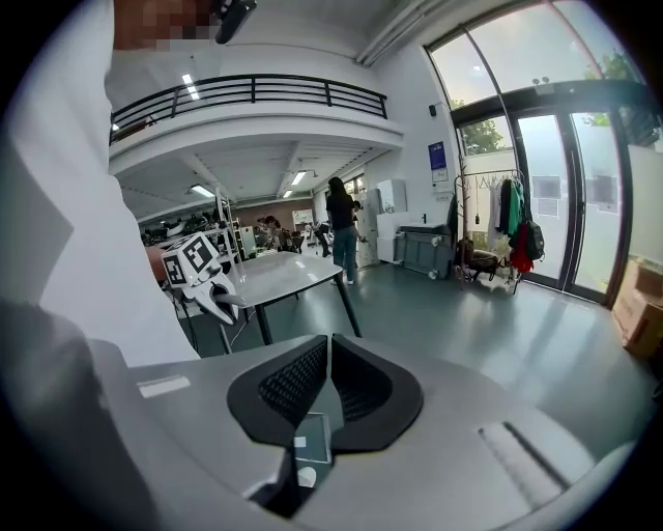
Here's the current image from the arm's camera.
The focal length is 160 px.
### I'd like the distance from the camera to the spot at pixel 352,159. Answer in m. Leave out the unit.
3.74

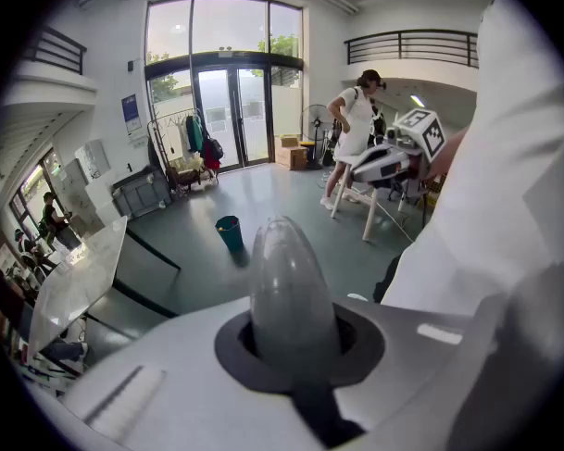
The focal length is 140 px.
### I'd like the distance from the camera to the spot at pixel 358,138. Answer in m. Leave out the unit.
1.19

